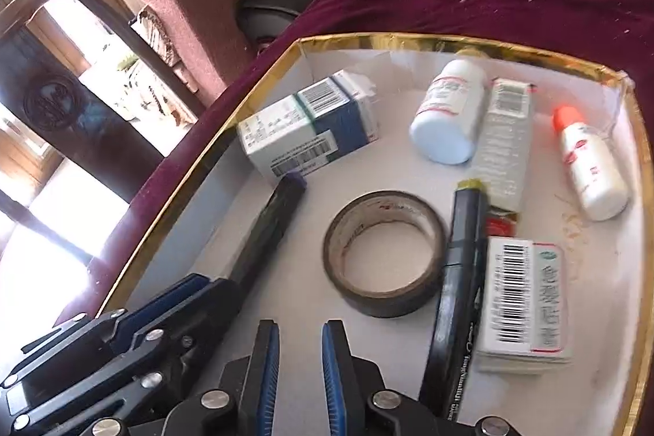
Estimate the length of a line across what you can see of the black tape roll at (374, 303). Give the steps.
Physical size ≈ 6.0 cm
Opposite edges: (384, 190), (384, 318)
Size in the image = 318 − 190 = 128 px
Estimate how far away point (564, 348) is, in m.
0.090
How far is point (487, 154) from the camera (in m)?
0.143
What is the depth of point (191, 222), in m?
0.201
